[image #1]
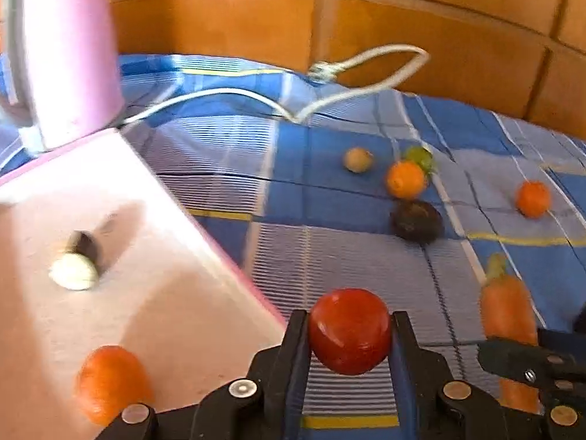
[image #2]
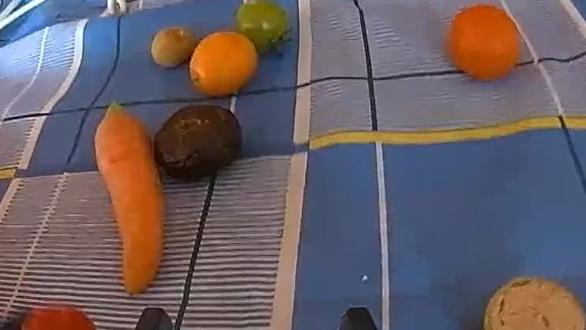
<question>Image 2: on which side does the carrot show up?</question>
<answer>left</answer>
